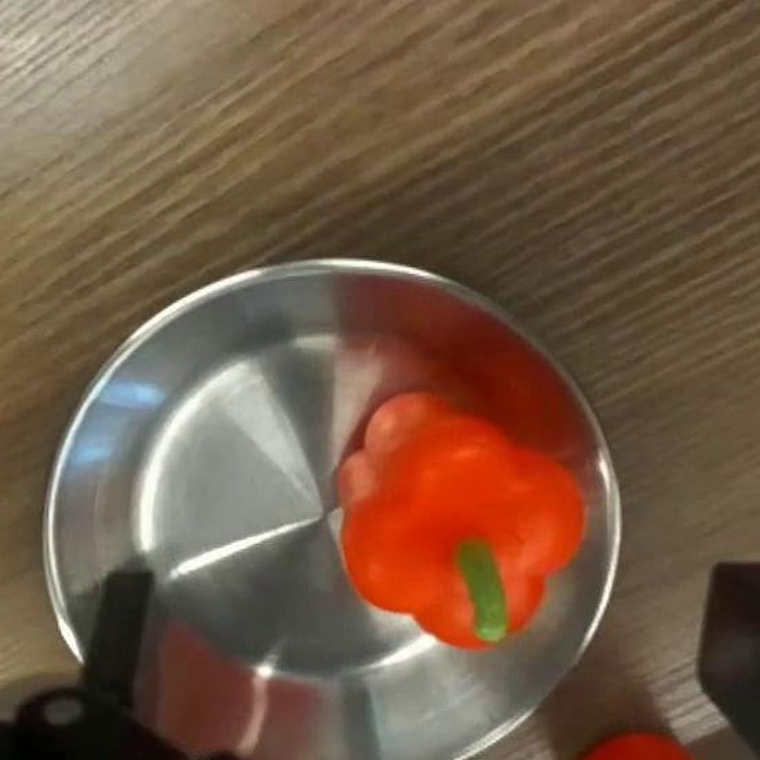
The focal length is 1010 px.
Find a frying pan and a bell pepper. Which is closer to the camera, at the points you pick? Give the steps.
Frying pan: pixel (231, 516), depth ≈ 27.1 cm
Bell pepper: pixel (455, 511), depth ≈ 20.8 cm
Comparison: 20.8 < 27.1
Answer: bell pepper
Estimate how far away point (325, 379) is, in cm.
25.6
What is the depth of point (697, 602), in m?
0.276
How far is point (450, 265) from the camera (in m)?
0.247
